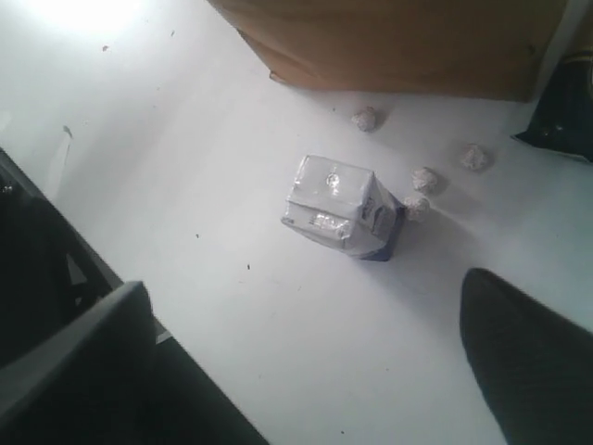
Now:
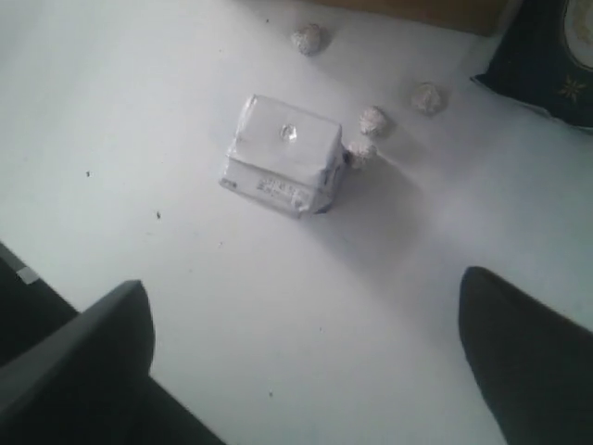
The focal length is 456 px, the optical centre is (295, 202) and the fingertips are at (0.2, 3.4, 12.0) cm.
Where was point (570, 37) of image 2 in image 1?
out of view
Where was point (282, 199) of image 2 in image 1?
[328, 230]
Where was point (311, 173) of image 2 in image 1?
[350, 209]
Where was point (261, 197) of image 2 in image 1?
[312, 230]
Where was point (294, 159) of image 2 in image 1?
[337, 199]
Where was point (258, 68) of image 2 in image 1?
[326, 146]
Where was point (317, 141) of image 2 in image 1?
[355, 185]
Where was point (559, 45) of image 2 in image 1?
[588, 101]
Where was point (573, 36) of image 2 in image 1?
out of view
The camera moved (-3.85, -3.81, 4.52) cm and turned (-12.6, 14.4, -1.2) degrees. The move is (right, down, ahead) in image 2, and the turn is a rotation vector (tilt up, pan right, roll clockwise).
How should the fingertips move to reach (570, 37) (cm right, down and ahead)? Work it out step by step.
Match in image 1: out of view, so can't triangulate
Estimated depth ≈ 25.9 cm
Right of the camera = (x - centre x) · depth / focal length = (570 - 295) · 25.9 / 456 = 15.6 cm
Down from the camera = (y - centre y) · depth / focal length = (37 - 202) · 25.9 / 456 = -9.4 cm
Offset = (right, down, depth) - fingertips = (15.6, -9.4, 25.9) - (0.2, 3.4, 12.0) = (15.4, -12.8, 13.9) cm
Between the fingers? no
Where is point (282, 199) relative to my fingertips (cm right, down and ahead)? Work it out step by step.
Match in image 1: (328, 230)
Lens distortion: small
Corrected for the turn = (328, 230) rotated by (12.6, -14.4, 1.2) degrees = (212, 128)
Shift in y = 128 - 199 = -71 px
Pixels from centre = 128 - 202 = -74 px
Depth = (focal length · move down - pixels from centre · move ahead) / shift = (456 · (-3.81) - (-74) · 4.52) / (-71) = (-1737.36 - (-334.48)) / (-71) = -1402.88 / (-71) = 19.8 cm
Right of the camera = (x - centre x) · depth / focal length = (282 - 295) · 19.8 / 456 = -0.6 cm
Down from the camera = (y - centre y) · depth / focal length = (199 - 202) · 19.8 / 456 = -0.1 cm
Offset = (right, down, depth) - fingertips = (-0.6, -0.1, 19.8) - (0.2, 3.4, 12.0) = (-0.8, -3.5, 7.8) cm
Between the fingers? no
